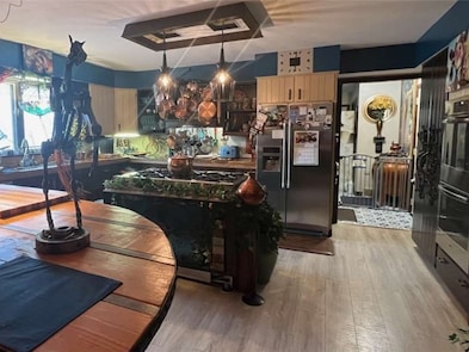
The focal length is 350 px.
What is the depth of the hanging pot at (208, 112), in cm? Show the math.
Endpoints: (207, 99), (207, 124)
Physical span: about 29.7 cm
Span in pixels = 124 - 99 = 25 px
Distance = focal length * physical span / span in pixels = 350 * 29.7 / 25 = 415.8 cm
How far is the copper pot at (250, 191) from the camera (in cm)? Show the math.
Endpoints: (246, 177), (261, 202)
Physical span: about 22.0 cm
Span in pixels = sqrt((261 - 246)^2 + (202 - 177)^2) = 29 px
Distance = focal length * physical span / span in pixels = 350 * 22.0 / 29 = 265.5 cm
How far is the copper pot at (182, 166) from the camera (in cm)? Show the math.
Endpoints: (168, 166), (192, 166)
Physical span: about 21.6 cm
Span in pixels = 192 - 168 = 24 px
Distance = focal length * physical span / span in pixels = 350 * 21.6 / 24 = 315.0 cm
